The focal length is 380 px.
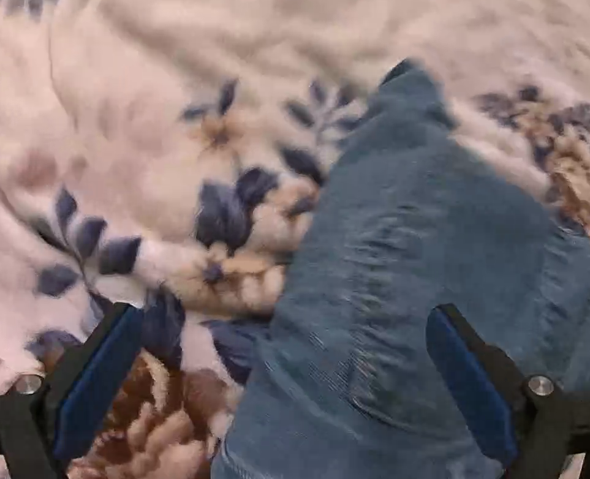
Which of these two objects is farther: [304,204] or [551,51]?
[551,51]

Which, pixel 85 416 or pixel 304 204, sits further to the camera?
pixel 304 204

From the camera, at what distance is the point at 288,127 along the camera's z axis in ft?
0.64

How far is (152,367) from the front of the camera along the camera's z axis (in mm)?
162

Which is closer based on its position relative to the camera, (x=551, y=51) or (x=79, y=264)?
(x=79, y=264)

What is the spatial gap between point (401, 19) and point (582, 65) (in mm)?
221

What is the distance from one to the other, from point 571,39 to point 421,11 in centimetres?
19.7

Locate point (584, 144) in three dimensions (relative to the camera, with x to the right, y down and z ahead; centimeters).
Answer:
(25.9, -7.5, 25.4)

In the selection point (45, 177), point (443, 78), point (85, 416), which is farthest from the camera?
point (443, 78)

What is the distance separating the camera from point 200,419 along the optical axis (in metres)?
0.16

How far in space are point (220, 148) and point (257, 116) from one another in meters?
0.03

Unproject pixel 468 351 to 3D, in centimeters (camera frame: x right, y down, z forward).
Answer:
(4.7, 3.2, 9.2)

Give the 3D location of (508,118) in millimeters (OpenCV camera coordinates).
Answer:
(156, -83, 230)

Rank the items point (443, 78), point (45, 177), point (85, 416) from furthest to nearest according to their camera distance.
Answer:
point (443, 78), point (45, 177), point (85, 416)

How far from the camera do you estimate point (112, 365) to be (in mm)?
89

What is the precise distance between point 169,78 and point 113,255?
0.317 feet

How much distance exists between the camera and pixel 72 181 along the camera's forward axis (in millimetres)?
162

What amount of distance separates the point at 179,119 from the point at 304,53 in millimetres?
84

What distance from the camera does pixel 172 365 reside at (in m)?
0.17

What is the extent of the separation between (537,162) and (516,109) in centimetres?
4.2

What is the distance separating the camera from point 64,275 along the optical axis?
161mm

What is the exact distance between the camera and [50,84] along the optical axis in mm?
159

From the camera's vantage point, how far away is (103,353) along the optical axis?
0.276 ft
